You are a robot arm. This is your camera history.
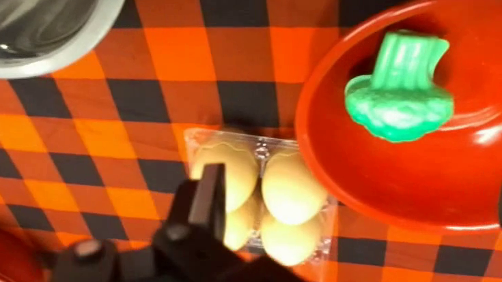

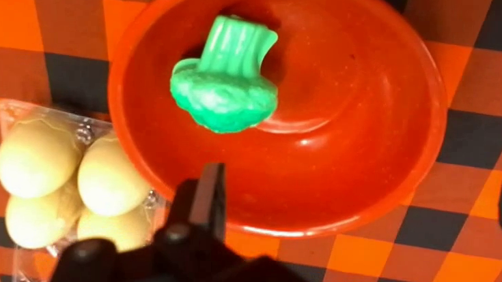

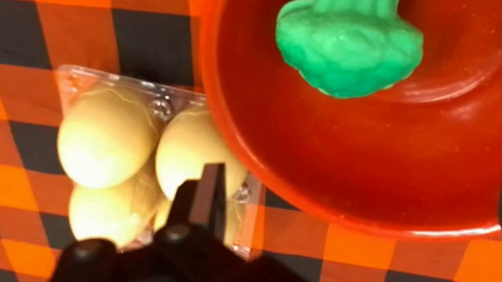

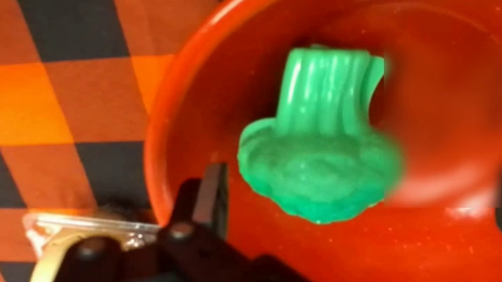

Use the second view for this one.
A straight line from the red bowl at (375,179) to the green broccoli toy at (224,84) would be 10 cm long.
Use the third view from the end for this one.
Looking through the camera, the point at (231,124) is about 25 cm away.
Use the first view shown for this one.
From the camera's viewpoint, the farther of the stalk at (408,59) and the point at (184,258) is the stalk at (408,59).
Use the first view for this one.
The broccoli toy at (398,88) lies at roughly 26 cm from the camera.
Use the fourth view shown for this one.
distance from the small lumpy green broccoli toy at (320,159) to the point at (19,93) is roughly 14 cm
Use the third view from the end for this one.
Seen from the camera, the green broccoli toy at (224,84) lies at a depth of 24 cm.
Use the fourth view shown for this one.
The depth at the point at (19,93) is 22 cm.
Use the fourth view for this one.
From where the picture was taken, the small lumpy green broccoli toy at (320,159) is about 15 cm away.
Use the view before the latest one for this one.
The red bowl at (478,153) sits 22 cm from the camera.
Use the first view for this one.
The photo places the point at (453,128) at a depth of 31 cm.
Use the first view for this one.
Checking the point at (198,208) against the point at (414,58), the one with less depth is the point at (198,208).
